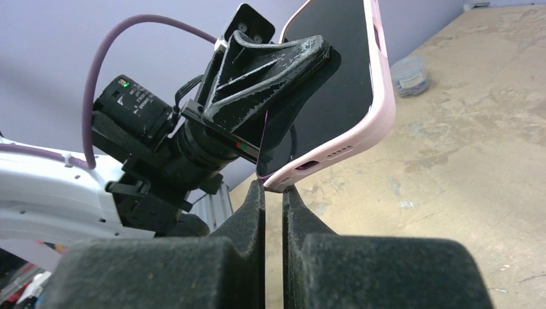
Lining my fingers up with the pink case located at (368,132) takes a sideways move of 3.2 centimetres right.
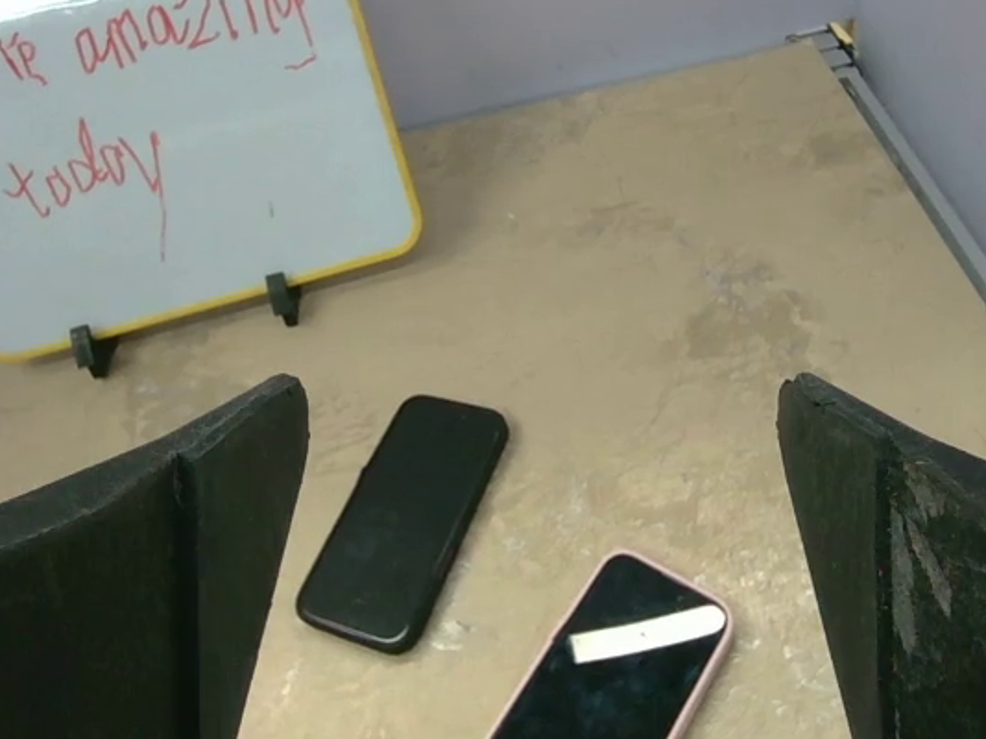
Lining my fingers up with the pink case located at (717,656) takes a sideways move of 8.0 centimetres right.
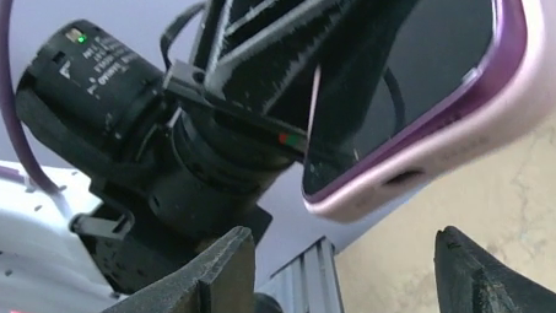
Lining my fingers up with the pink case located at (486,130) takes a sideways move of 2.6 centimetres right.
